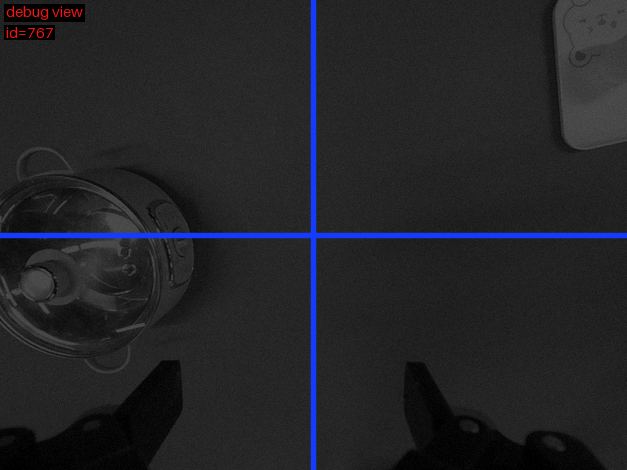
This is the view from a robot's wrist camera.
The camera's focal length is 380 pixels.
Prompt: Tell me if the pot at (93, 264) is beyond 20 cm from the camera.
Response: Yes

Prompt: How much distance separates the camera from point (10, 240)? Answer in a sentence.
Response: I'd say 47.6 cm.

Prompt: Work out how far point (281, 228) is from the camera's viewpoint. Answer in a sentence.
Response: I'd estimate 59.7 cm.

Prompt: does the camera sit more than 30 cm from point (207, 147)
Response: Yes

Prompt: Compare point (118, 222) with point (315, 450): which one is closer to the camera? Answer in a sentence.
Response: The nearer one is point (118, 222).

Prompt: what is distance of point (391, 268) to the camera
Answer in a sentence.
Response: It's 60.5 cm away.

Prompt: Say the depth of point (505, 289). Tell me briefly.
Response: Maybe 60.7 cm.

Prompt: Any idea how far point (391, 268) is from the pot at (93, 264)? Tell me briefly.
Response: About 43.6 cm, straight-line.

